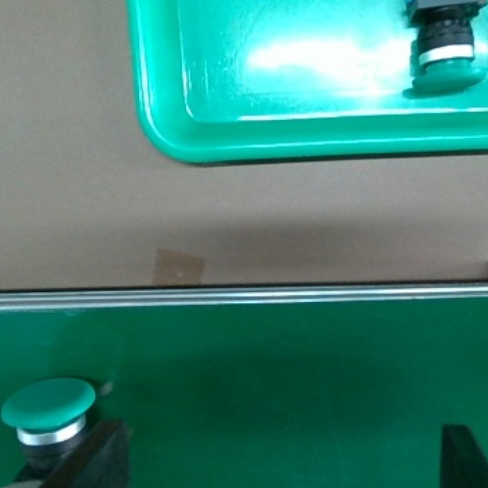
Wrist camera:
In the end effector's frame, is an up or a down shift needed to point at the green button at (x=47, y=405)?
down
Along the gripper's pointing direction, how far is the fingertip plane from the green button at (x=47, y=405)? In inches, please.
approximately 3.2 inches
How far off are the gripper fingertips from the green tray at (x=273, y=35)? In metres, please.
approximately 0.224 metres
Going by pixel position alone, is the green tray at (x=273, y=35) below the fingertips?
no
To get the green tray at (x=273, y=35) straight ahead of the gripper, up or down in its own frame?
up
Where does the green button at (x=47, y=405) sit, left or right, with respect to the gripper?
left
